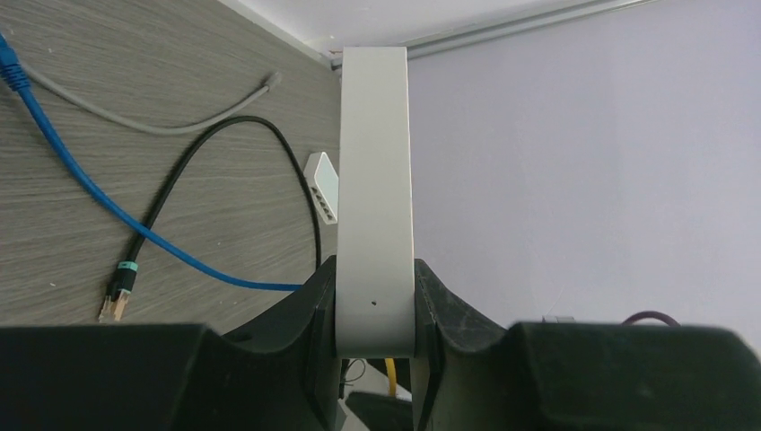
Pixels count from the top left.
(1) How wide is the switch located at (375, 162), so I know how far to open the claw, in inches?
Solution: about 0.8 in
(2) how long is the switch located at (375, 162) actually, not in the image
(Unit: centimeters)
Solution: about 10.1 cm
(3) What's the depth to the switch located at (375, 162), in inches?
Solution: about 4.8 in
